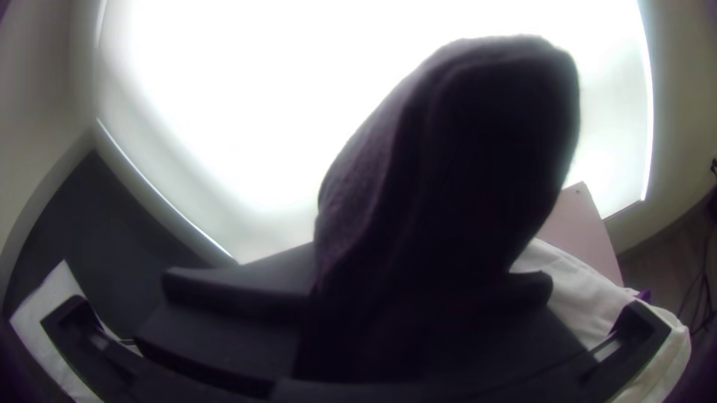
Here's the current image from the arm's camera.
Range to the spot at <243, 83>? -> 22.6 in
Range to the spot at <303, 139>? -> 25.1 in
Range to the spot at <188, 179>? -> 36.0 in
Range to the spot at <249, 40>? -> 19.5 in
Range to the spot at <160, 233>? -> 55.2 in
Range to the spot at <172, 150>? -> 32.5 in
